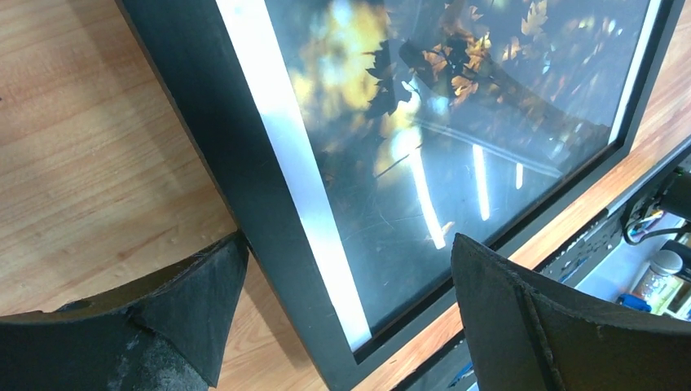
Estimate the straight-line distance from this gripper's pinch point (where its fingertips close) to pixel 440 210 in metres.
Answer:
0.074

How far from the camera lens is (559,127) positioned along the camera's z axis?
24.0cm

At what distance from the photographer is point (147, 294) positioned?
0.082 metres

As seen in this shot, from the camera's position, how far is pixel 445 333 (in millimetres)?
321

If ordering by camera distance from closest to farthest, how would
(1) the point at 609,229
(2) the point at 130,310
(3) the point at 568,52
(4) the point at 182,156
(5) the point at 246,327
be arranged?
1. (2) the point at 130,310
2. (4) the point at 182,156
3. (5) the point at 246,327
4. (3) the point at 568,52
5. (1) the point at 609,229

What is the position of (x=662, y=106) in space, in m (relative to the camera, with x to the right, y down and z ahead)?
(0.337, -0.100, 0.377)

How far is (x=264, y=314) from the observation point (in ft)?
0.581

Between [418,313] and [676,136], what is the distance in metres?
0.479

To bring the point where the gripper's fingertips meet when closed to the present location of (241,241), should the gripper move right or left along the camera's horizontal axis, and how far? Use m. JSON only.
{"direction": "left", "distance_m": 0.042}

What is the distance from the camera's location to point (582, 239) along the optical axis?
42.9cm

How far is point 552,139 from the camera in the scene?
0.789 ft

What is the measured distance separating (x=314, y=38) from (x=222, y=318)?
0.097 metres

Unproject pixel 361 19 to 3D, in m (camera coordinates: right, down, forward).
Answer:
(0.003, -0.060, 0.118)

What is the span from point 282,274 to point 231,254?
0.029 meters

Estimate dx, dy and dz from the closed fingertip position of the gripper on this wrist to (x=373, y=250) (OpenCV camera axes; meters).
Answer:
(0.013, 0.009, 0.032)

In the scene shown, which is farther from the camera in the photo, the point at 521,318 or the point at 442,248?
the point at 442,248

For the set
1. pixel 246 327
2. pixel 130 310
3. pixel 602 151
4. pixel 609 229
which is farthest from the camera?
pixel 609 229

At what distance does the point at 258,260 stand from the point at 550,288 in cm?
10.2

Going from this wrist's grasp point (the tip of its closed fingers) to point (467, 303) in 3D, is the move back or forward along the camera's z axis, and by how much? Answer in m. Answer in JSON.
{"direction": "back", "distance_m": 0.022}

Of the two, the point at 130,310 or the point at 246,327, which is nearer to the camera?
the point at 130,310

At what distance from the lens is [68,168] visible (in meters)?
0.103

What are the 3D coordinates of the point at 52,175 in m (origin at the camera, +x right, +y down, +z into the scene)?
(-0.088, -0.007, 0.102)

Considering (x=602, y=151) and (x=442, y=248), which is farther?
(x=602, y=151)

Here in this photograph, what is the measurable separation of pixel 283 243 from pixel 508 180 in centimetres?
16.0

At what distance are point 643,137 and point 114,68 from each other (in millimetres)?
488

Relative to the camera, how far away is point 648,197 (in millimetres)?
487

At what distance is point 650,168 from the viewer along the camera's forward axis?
46.3 cm
